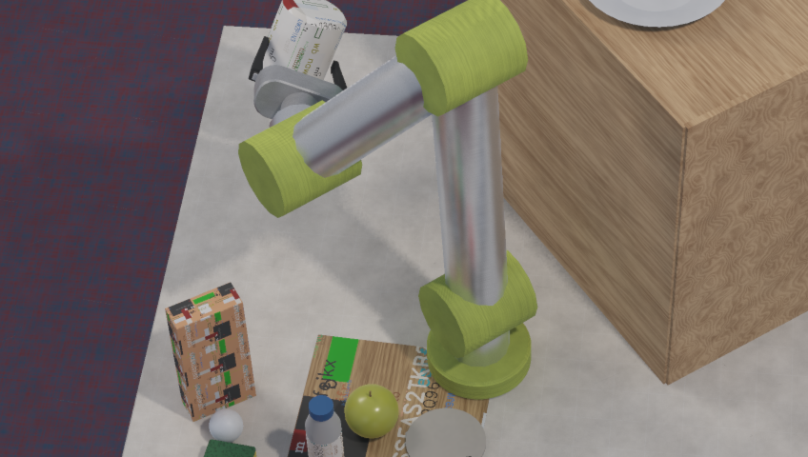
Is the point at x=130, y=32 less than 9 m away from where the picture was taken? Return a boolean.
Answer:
true
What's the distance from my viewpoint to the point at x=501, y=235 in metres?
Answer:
It's about 2.87 m away.
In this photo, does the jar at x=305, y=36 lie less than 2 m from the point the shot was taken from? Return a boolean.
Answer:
false
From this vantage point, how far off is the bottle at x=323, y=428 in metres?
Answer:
Its depth is about 2.89 m.
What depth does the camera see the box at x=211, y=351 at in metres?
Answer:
The depth is 2.94 m.
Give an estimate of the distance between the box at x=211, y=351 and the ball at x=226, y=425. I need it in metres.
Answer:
About 0.10 m apart.
